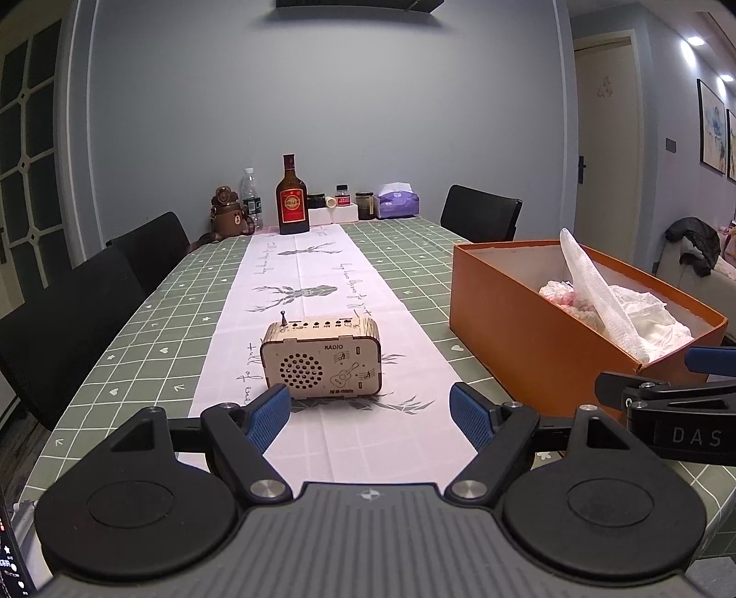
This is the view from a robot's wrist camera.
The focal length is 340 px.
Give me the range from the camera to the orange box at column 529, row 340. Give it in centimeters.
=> Approximately 29.2 centimeters.
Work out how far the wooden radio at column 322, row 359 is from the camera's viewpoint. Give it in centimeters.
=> It's roughly 31.9 centimeters from the lens.
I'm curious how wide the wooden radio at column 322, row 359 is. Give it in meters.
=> 0.081 meters or so.
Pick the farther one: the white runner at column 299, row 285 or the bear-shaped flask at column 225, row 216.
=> The bear-shaped flask is the farther one.
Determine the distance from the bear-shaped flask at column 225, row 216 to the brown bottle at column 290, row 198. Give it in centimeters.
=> Close to 23.7 centimeters.
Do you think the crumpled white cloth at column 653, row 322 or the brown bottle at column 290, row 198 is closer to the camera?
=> Closer: the crumpled white cloth
